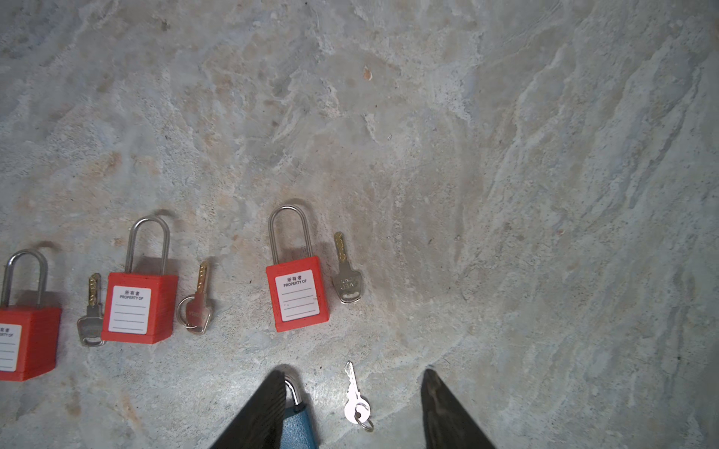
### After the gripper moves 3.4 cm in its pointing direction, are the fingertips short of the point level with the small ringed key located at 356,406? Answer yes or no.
yes

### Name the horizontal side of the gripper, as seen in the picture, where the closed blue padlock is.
left

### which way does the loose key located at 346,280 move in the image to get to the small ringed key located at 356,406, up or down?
down

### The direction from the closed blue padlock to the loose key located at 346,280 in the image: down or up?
up

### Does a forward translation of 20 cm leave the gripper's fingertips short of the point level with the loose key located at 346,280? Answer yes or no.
no

